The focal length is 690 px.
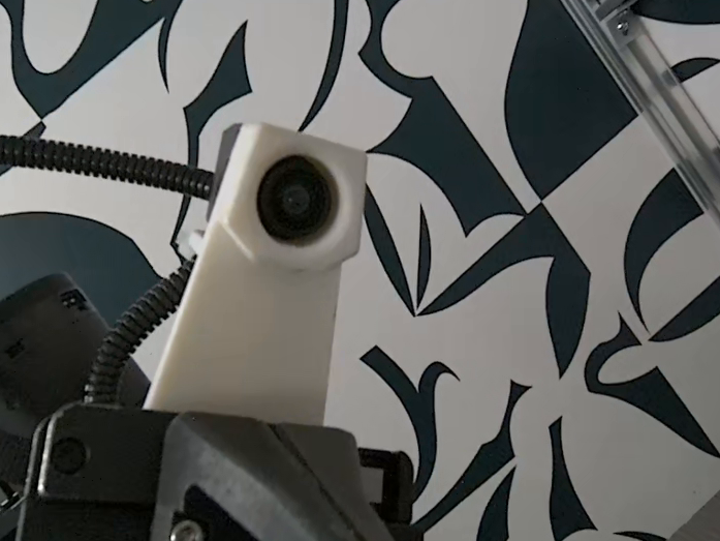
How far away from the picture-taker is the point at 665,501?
668 mm

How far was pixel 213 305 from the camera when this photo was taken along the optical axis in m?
0.169

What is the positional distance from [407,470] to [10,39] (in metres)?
0.579

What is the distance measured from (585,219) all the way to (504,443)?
0.705 ft

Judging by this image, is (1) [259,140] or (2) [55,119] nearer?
(1) [259,140]

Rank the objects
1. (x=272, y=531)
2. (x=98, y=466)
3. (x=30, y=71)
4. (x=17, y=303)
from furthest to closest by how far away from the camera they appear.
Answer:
(x=30, y=71), (x=17, y=303), (x=98, y=466), (x=272, y=531)

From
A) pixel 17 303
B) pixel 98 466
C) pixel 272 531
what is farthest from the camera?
pixel 17 303

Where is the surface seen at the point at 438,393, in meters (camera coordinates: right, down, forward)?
(0.074, 0.109, 0.648)

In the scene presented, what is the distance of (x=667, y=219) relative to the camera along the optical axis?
67.4 cm

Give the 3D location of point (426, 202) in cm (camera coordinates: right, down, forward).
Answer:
(6.2, -5.8, 65.2)

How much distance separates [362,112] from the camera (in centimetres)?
64.9

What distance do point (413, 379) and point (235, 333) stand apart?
19.26 inches

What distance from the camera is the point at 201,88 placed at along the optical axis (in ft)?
2.081

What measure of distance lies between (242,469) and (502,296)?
55.2cm

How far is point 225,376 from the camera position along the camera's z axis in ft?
0.562

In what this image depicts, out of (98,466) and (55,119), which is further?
(55,119)

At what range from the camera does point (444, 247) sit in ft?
2.142

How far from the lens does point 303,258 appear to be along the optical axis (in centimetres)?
17.1

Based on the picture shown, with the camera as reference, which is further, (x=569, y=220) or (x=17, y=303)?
(x=569, y=220)

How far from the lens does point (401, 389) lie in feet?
2.116

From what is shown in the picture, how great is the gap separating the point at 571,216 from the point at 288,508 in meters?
0.597

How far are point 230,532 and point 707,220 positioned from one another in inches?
26.00

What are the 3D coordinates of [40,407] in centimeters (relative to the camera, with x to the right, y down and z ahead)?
(-10.0, 4.0, 21.9)
